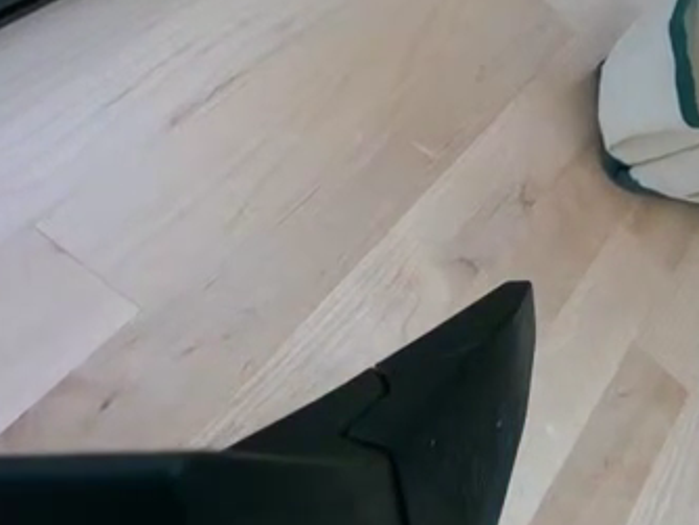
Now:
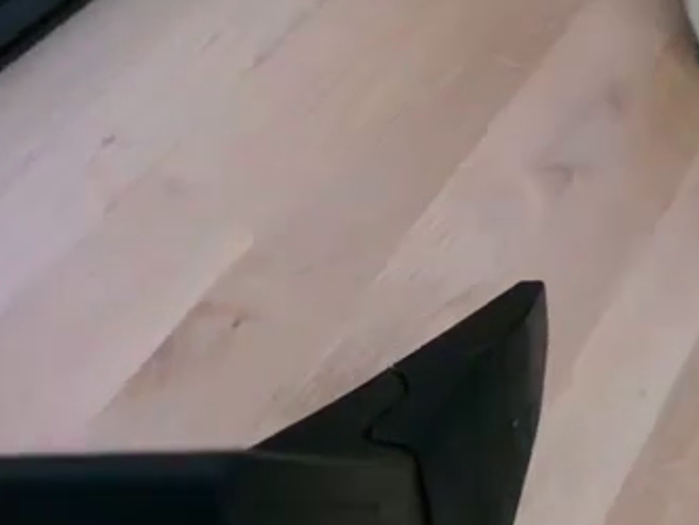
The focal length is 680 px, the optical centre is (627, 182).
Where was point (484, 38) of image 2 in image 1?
[407, 125]
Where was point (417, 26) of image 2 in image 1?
[343, 105]
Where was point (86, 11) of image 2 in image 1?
out of view
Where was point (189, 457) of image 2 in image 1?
on the gripper
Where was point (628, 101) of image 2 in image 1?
[537, 201]
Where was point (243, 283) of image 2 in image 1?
[121, 358]
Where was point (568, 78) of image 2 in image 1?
[483, 173]
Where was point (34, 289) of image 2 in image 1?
out of view
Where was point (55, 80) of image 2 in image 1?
out of view
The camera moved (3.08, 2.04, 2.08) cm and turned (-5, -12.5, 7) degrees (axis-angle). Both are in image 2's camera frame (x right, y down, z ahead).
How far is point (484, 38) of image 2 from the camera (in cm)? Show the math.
Same point in image 1: (407, 125)
Lens distortion: small
Corrected for the turn = (407, 125) rotated by (5, 12.5, -7) degrees = (552, 86)
Disparity in x = 552 - 484 = 68 px
Pixels from centre = 552 - 627 = -75 px
Depth = (focal length * move right - pixels from centre * move ahead) / disparity = (680 * 3.08 - (-75) * 2.08) / 68 = (2094.4 - (-156)) / 68 = 2250.4 / 68 = 33.1 cm
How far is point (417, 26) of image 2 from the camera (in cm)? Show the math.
Same point in image 1: (343, 105)
Lens distortion: small
Corrected for the turn = (343, 105) rotated by (5, 12.5, -7) degrees = (492, 76)
Disparity in x = 492 - 417 = 75 px
Pixels from centre = 492 - 627 = -135 px
Depth = (focal length * move right - pixels from centre * move ahead) / disparity = (680 * 3.08 - (-135) * 2.08) / 75 = (2094.4 - (-280.8)) / 75 = 2375.2 / 75 = 31.7 cm
